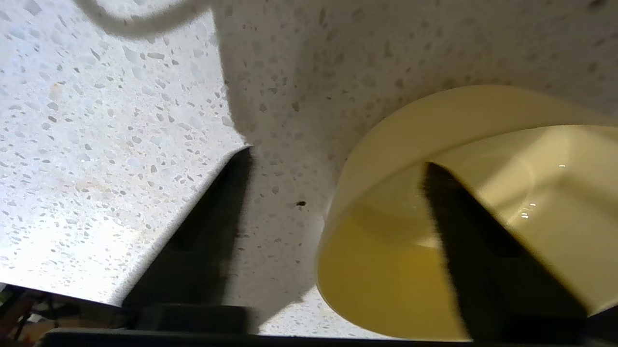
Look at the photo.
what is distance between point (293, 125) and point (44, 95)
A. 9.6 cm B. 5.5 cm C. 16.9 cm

A

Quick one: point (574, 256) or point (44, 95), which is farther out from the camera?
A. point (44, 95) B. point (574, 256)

B

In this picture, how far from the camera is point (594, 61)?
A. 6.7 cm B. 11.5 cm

B

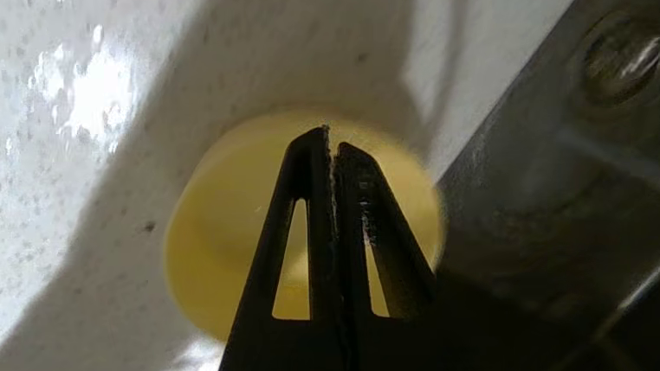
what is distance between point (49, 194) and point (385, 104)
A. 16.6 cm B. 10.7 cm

A

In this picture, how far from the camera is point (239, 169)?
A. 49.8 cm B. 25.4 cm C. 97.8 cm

B

